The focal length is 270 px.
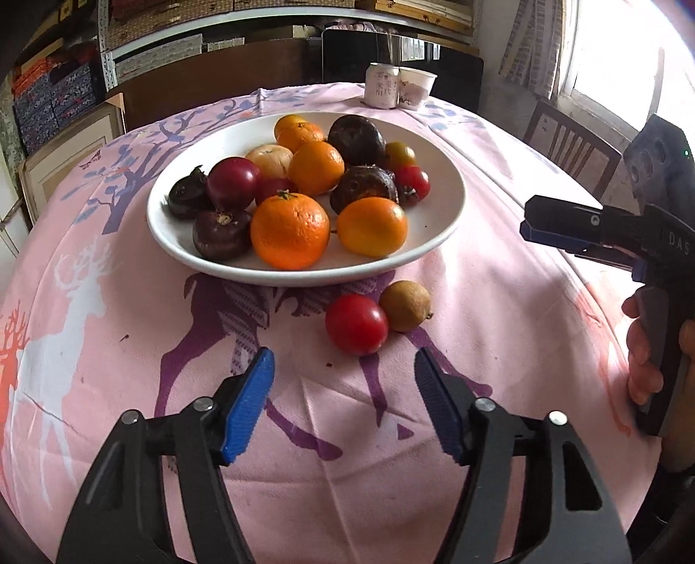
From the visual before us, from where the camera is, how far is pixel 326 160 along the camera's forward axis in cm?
15.8

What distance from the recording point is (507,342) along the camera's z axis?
0.457ft

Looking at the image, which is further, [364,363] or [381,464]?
[364,363]

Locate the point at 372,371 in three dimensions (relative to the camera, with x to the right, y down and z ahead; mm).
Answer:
(14, 43, 129)

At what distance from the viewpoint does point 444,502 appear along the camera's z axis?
0.282 feet

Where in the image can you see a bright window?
(621, 57)

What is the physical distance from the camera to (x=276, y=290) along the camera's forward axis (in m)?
0.153

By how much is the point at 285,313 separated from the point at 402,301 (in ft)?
0.208

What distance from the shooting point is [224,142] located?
23.4 cm

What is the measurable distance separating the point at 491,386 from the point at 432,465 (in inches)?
2.14

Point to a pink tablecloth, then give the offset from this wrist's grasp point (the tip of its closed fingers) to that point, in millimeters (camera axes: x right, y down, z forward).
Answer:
(500,304), offset (106, -22, 27)

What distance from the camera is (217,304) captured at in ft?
0.480

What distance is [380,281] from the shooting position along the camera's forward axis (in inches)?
6.36

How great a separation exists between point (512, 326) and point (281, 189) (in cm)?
17.7

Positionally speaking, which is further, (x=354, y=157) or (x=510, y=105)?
(x=510, y=105)

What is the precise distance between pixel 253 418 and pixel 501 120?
1.751 m

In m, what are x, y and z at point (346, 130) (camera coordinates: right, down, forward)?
(0.003, -0.120, 0.181)

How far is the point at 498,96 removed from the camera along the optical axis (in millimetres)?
1067

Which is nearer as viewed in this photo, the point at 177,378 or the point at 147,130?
the point at 177,378
